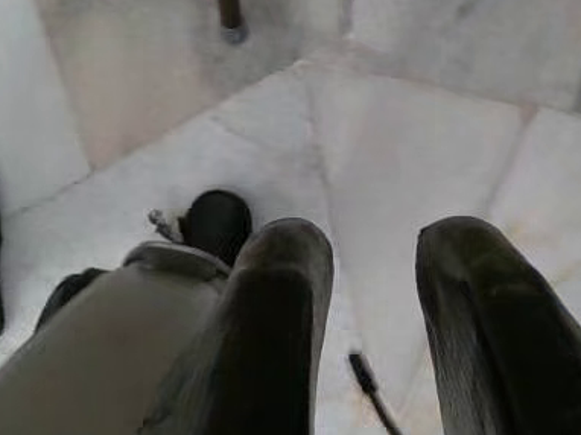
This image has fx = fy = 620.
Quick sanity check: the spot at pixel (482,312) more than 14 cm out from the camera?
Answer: no
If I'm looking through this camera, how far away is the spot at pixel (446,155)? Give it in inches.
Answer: 25.5 in
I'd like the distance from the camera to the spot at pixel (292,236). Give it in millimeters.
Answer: 93 mm
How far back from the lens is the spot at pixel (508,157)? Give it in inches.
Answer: 25.5 in
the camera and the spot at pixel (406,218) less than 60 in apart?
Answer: yes
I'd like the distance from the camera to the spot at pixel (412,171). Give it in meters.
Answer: 0.650 m
